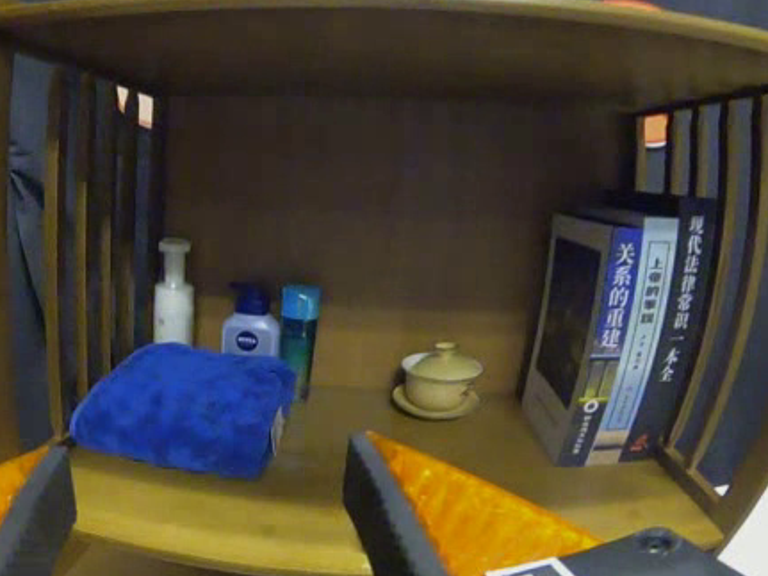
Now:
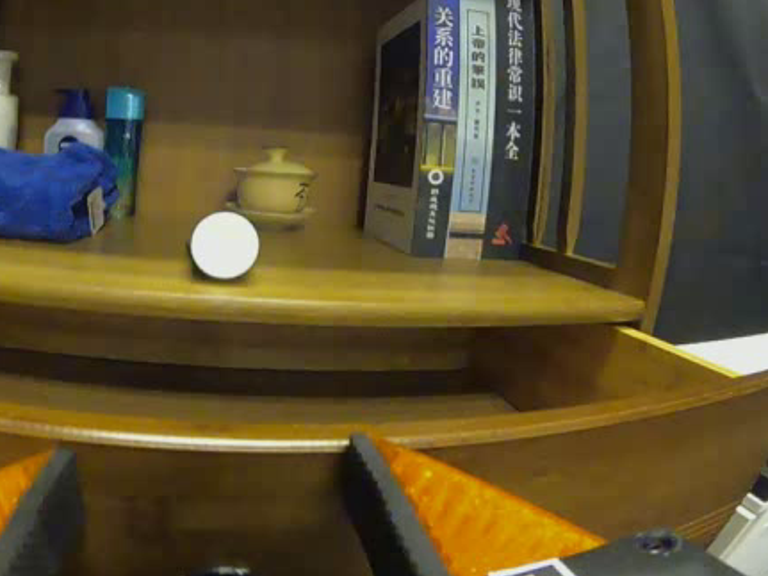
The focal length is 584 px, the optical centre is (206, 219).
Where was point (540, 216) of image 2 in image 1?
[684, 412]
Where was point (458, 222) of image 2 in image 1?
[604, 438]
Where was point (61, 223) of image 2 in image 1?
[251, 468]
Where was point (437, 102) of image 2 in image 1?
[604, 342]
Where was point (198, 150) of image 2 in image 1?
[369, 333]
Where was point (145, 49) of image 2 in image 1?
[313, 223]
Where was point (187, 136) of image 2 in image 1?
[359, 319]
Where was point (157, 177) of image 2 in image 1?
[328, 358]
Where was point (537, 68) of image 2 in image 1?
[709, 281]
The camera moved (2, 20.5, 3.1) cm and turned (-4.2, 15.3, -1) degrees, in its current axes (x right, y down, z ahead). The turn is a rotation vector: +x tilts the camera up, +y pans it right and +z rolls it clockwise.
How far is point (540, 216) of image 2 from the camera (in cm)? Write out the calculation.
In image 1: (684, 412)
Lens distortion: too large to triangulate
Depth by eye ≈ 47.2 cm
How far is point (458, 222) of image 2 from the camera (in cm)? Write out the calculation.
In image 1: (604, 438)
Lens distortion: too large to triangulate
Depth by eye ≈ 48.6 cm
